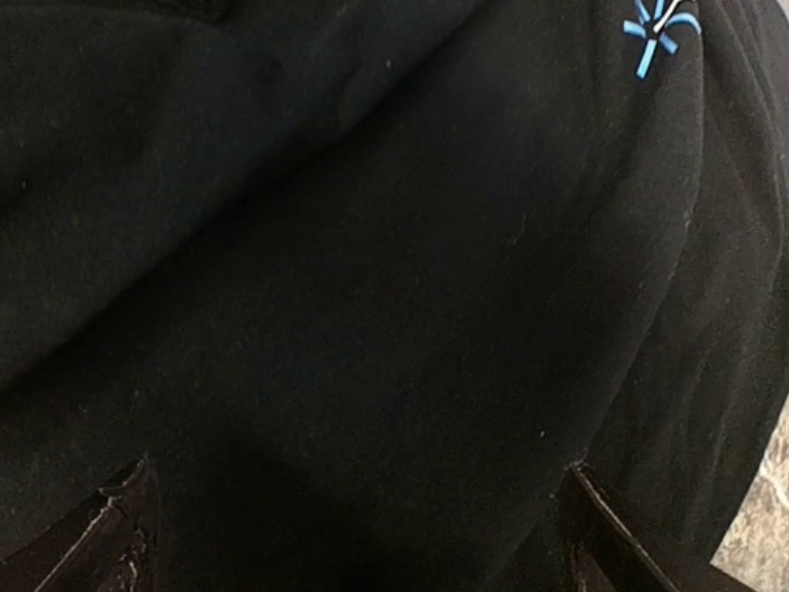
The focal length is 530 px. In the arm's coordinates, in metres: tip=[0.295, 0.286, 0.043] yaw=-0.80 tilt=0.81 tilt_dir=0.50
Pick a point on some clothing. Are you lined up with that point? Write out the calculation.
Clothing: pixel (329, 179)
Where the gripper would land, going straight down: (329, 478)
Offset right in the image: about -0.002 m
Offset up in the image: about 0.076 m
Image right, in the arm's axes = (cos(yaw), sin(yaw)) = (cos(-0.80), sin(-0.80)) = (0.697, -0.717)
Image up, in the arm's axes = (-sin(yaw), cos(yaw)) = (0.717, 0.697)
Move = offset right * image right + offset up * image up = -0.002 * (0.697, -0.717) + 0.076 * (0.717, 0.697) = (0.053, 0.054) m
Goal = tip + move = (0.295, 0.286) + (0.053, 0.054) = (0.348, 0.340) m
Distance to move = sqrt(0.053^2 + 0.054^2) = 0.076 m
Lined up (within 0.02 m)? 0.076 >= 0.02, so no
